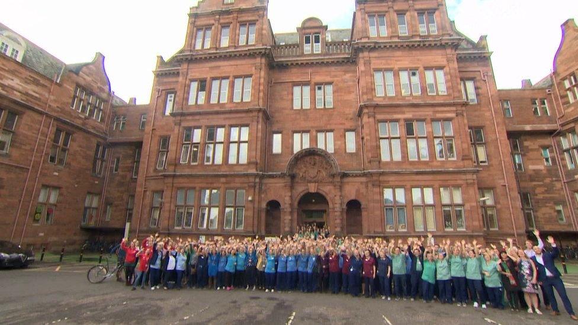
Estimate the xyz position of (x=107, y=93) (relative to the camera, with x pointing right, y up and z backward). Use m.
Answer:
(-19.59, 7.48, -30.41)

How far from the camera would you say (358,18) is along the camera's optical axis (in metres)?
23.8

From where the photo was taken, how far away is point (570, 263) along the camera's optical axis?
2077cm

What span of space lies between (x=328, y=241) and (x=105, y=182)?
25.7m

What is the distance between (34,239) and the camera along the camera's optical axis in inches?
888

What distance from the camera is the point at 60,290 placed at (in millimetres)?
11398

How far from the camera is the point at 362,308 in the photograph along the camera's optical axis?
9445 millimetres

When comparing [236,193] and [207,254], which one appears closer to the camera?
[207,254]

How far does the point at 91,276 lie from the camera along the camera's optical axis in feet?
43.5

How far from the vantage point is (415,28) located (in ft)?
75.9

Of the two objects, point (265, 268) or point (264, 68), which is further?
point (264, 68)

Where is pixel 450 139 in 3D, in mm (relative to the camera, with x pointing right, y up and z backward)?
(11922, 1706, -20812)

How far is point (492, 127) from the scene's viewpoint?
75.3 feet

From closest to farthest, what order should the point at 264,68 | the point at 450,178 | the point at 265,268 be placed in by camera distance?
the point at 265,268, the point at 450,178, the point at 264,68

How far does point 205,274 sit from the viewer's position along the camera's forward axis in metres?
12.7

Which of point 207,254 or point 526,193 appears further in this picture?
point 526,193

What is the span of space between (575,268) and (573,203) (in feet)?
23.9

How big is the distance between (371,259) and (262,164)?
12.8 m

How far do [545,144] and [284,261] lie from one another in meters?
26.8

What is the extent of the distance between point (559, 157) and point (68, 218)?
43438 mm

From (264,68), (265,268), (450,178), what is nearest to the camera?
(265,268)

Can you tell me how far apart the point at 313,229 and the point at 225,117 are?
11.4m

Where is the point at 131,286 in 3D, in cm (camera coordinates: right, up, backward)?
(-711, -557, -1269)
